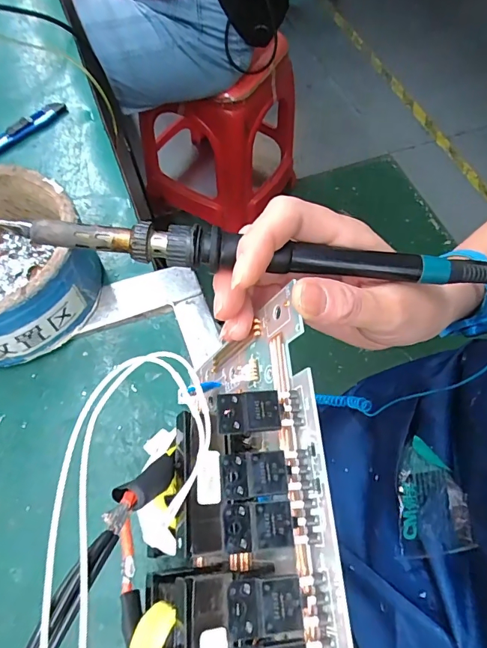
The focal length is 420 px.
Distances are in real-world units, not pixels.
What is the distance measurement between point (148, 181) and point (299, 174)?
0.620 metres

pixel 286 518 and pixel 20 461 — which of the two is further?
pixel 20 461

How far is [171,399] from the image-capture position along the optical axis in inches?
11.44

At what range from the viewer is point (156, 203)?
1.306 m

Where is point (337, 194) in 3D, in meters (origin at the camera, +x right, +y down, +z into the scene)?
(0.317, -0.439, 1.383)

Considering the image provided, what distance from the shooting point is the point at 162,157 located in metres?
1.538

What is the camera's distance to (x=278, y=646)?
136 millimetres

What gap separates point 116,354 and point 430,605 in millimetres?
290

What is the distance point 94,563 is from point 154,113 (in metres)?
1.011

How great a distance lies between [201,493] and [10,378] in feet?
0.601

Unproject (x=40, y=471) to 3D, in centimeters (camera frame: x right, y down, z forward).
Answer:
(-12.3, 8.9, 27.1)

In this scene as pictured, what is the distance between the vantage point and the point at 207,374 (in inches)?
10.49

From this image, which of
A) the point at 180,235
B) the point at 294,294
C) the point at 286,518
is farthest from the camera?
the point at 180,235

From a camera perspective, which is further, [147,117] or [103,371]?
[147,117]

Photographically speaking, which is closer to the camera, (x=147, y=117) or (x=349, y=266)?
(x=349, y=266)

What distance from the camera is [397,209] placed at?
1.382 m

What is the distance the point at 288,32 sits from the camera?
1635mm

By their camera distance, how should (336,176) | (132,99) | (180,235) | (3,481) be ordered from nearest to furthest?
(180,235) < (3,481) < (132,99) < (336,176)

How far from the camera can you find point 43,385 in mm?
293

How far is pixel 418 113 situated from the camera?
5.147 ft

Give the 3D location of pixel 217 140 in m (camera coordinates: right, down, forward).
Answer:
(-0.063, -0.452, 1.011)

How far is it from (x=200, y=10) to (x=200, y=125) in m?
0.282

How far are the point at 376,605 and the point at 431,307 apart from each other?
0.257 m
